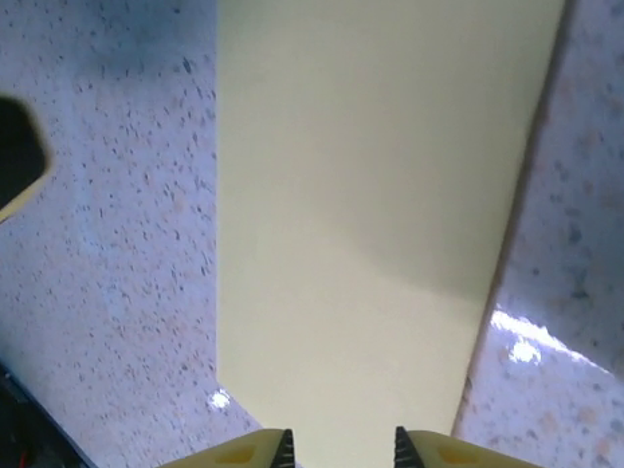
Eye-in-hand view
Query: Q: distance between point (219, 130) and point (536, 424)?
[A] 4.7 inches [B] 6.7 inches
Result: [A]
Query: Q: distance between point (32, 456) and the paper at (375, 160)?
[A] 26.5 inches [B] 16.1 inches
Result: [B]
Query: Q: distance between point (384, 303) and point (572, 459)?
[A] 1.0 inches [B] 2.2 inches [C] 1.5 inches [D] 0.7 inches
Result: [B]
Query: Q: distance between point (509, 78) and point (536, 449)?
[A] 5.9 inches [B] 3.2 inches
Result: [B]
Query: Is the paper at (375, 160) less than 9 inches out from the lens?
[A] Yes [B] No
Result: [A]
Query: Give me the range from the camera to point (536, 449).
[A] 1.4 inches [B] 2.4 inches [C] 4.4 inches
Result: [C]
